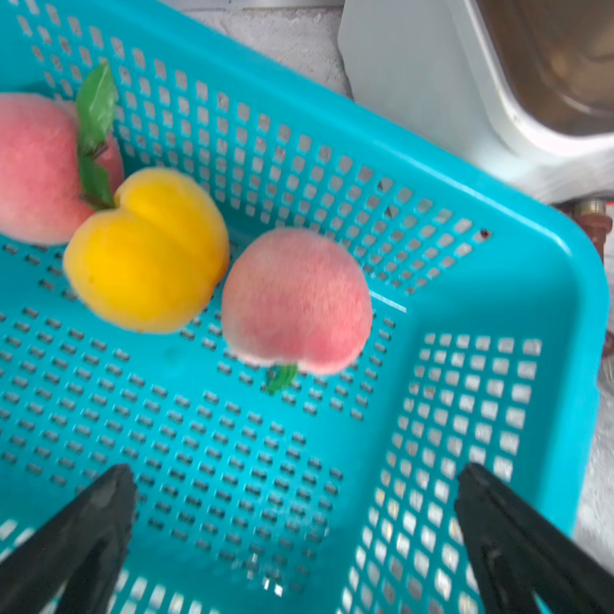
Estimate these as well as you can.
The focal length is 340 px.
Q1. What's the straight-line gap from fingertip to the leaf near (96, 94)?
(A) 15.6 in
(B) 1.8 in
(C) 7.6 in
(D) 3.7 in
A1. (C) 7.6 in

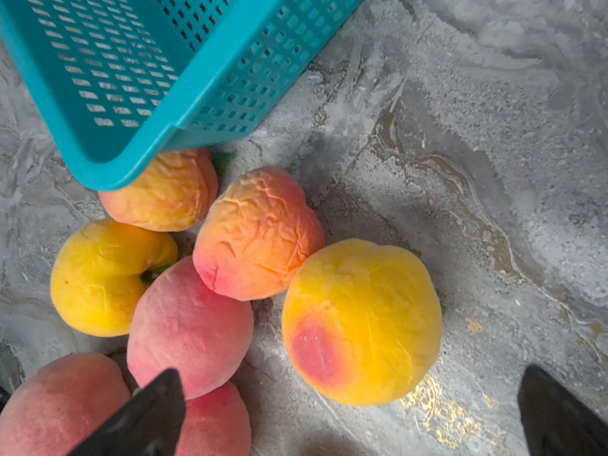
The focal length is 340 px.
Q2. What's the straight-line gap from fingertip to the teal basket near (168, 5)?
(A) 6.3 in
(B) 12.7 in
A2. (B) 12.7 in

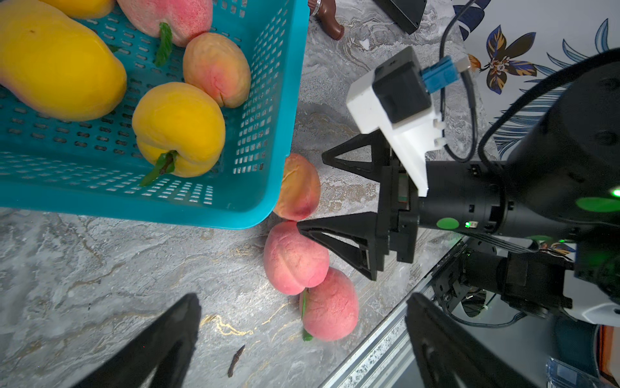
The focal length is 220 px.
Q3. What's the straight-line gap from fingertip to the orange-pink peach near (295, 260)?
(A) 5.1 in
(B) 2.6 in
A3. (A) 5.1 in

